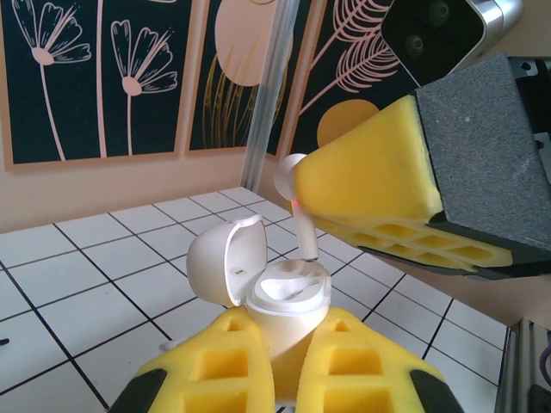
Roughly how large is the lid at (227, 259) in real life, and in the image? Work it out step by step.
Actual span: about 2.1 cm
Endpoints: (219, 225), (238, 304)
Apparent span = sqrt((238 - 219)^2 + (304 - 225)^2) = 81 px
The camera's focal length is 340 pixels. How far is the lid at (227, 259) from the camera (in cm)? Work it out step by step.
Distance from the camera = focal length * actual span / apparent span = 340 * 2.1 / 81 = 8.8 cm
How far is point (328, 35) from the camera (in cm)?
80.3
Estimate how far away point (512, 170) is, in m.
0.087
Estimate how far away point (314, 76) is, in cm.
84.6
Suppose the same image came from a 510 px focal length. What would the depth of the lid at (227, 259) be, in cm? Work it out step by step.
Distance from the camera = focal length * actual span / apparent span = 510 * 2.1 / 81 = 13.2 cm
